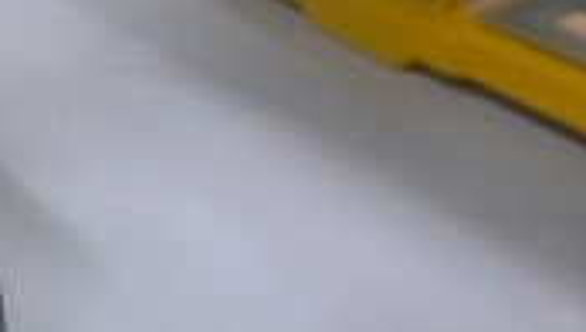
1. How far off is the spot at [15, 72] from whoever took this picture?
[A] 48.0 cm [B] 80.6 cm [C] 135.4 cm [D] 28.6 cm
[D]
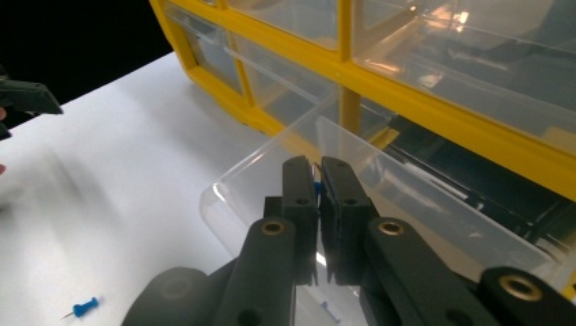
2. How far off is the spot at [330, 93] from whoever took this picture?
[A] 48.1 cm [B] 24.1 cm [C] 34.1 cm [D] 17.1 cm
[D]
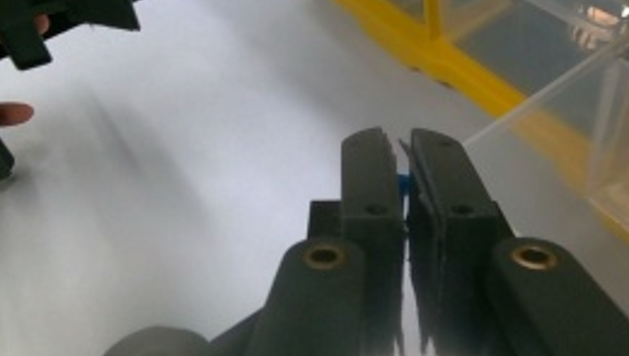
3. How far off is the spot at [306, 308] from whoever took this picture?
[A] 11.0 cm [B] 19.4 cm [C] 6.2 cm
[C]
